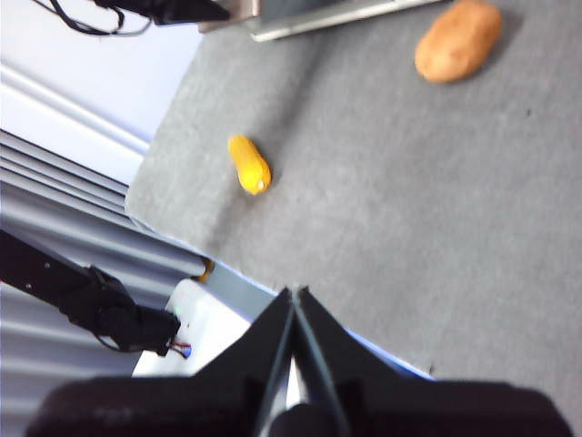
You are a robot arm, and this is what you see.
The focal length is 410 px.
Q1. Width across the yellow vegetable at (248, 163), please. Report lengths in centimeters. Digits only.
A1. 4.7

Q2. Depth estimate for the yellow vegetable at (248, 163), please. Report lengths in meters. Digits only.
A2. 0.577

